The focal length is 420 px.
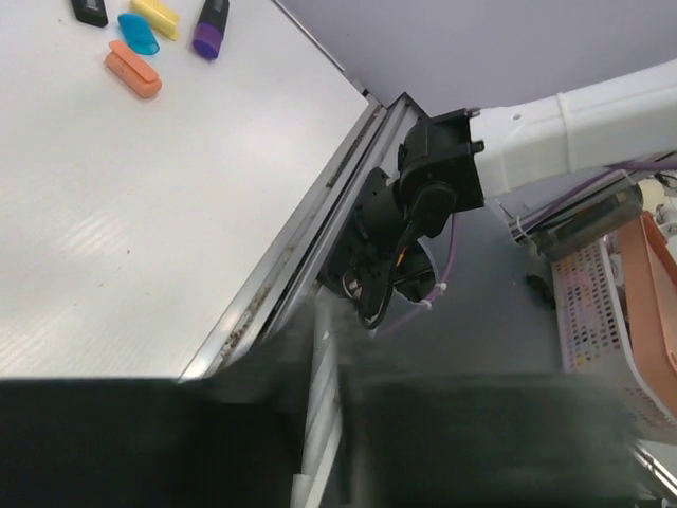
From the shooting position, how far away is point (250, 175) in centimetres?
38.2

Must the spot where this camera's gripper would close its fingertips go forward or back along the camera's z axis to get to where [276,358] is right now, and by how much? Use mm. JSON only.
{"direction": "back", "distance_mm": 59}

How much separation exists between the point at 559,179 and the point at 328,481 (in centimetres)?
57.7

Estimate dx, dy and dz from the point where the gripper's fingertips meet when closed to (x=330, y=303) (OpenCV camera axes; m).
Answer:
(-0.004, 0.023, 0.228)

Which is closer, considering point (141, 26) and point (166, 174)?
point (166, 174)

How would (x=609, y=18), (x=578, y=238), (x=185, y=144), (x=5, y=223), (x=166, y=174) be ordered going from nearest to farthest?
1. (x=5, y=223)
2. (x=166, y=174)
3. (x=185, y=144)
4. (x=609, y=18)
5. (x=578, y=238)

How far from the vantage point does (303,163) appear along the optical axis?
43.8 cm

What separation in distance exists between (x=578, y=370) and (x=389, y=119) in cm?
44.1

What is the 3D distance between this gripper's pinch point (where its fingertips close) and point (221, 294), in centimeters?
18.2

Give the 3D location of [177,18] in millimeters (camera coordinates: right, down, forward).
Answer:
(-155, -227, 385)

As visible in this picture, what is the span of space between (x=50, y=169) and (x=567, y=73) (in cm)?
61.0

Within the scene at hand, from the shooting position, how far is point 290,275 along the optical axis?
36.6cm

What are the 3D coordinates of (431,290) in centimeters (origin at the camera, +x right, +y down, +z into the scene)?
(10.2, 3.5, 47.4)

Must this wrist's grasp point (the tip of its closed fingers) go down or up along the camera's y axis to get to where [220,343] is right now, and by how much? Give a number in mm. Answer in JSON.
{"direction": "down", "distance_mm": 43}

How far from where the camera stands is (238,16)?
18.80 inches

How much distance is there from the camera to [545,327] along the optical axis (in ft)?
2.05

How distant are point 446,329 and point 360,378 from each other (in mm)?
416

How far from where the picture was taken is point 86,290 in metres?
0.25

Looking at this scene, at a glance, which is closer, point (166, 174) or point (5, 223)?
point (5, 223)

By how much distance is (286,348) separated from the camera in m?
0.10

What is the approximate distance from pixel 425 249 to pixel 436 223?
0.14m

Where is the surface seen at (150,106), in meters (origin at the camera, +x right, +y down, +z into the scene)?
(-0.159, -0.128, 0.343)

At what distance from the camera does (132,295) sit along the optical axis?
0.883 feet

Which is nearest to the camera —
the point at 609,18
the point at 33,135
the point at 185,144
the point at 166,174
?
the point at 33,135

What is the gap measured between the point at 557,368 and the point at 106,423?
0.66 meters

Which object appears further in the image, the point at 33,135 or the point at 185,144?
the point at 185,144

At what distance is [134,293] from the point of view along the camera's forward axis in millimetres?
271
